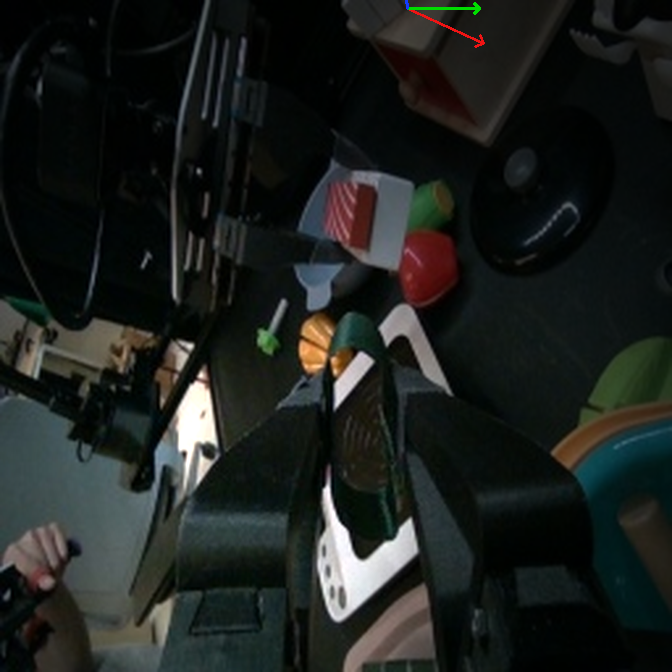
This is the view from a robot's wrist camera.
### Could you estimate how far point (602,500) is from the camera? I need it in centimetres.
I'd estimate 15.4 centimetres.

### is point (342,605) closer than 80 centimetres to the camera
Yes.

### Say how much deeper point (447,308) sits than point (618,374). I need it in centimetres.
Approximately 14.2 centimetres.

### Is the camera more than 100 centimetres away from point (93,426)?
No.

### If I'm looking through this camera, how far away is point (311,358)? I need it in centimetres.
Point (311,358) sits about 45.7 centimetres away.

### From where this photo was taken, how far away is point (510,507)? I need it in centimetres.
That's 7.2 centimetres.

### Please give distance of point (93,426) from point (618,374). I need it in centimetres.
It comes to 85.1 centimetres.

